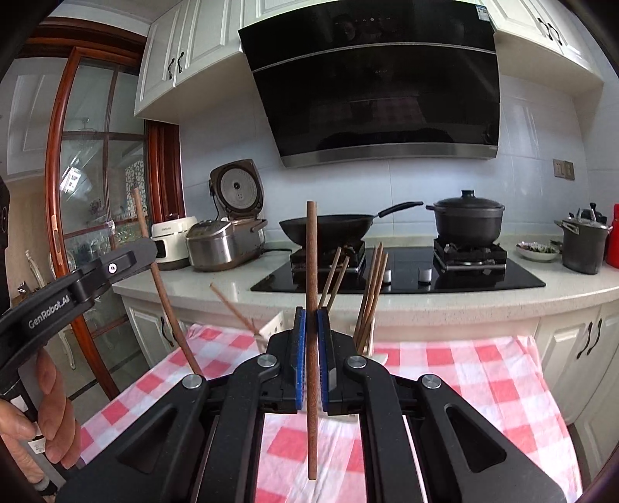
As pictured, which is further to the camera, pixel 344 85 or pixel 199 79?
pixel 199 79

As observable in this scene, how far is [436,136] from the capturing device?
2.329ft

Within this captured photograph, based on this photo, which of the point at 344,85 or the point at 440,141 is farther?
the point at 440,141

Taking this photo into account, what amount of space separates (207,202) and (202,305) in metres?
0.818

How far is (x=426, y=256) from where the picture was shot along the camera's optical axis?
2.418ft

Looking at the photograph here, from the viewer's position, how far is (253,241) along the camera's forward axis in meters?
0.947

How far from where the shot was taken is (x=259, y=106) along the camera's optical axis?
99.3cm

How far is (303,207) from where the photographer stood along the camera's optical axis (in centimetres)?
106.9

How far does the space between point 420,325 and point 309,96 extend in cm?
79.6

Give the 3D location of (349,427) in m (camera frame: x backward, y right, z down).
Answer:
(-0.280, 0.057, 0.249)

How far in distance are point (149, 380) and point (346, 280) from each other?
0.548m

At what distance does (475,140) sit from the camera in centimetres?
66.4

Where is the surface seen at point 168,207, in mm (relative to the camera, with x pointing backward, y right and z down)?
(-1253, -871, -295)

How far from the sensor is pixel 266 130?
102.3cm

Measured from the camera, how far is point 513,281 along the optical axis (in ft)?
1.440

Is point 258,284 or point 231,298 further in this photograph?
point 258,284

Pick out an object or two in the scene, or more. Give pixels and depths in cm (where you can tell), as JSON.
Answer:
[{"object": "red-checked tablecloth", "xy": [465, 371], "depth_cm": 33.6}, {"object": "glass cabinet door", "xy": [92, 194]}]

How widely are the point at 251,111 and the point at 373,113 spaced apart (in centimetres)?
63.3
